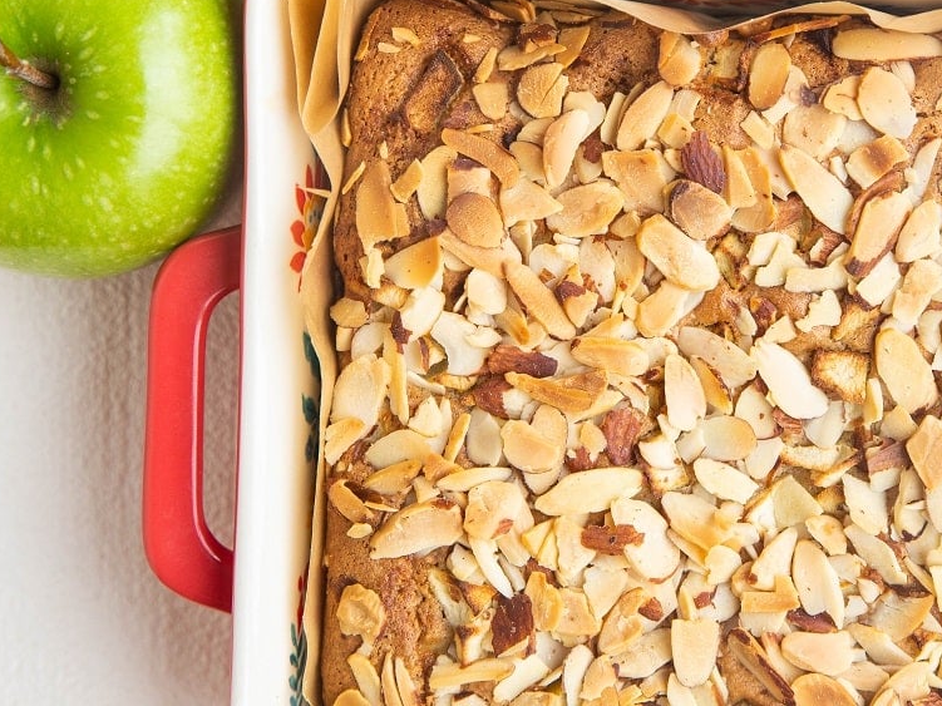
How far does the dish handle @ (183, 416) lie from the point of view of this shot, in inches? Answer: I'd estimate 15.5 in.
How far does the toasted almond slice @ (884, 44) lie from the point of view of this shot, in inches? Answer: I'd estimate 14.9 in.
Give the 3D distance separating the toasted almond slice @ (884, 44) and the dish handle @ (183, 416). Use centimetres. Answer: ~17.2 cm
